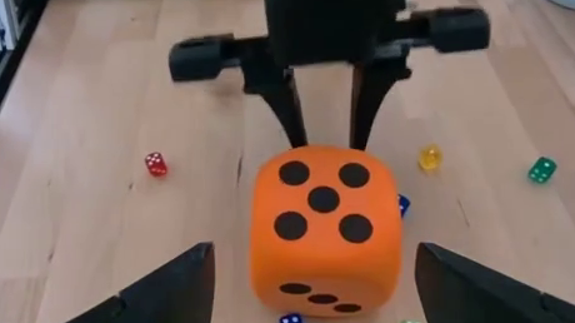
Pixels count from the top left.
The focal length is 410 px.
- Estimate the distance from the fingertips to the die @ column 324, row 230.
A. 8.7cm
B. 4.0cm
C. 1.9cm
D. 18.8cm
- A
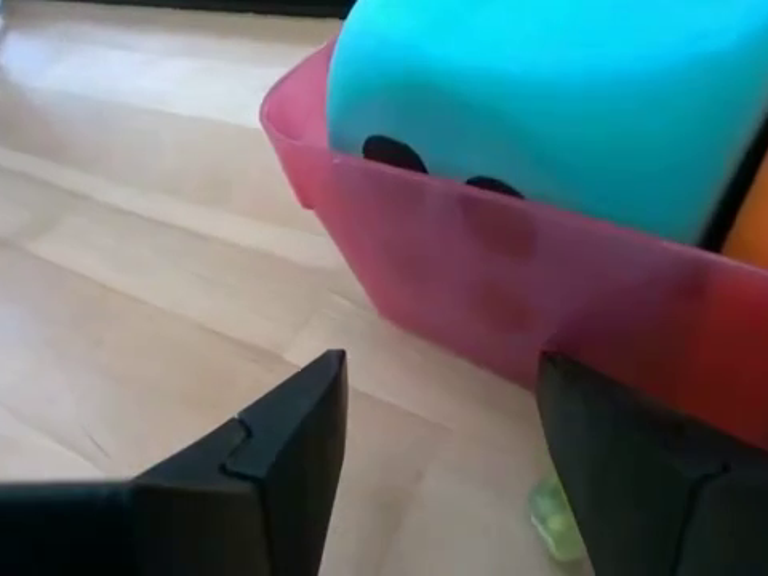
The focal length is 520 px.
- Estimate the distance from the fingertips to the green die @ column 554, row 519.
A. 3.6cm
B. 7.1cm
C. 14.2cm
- A
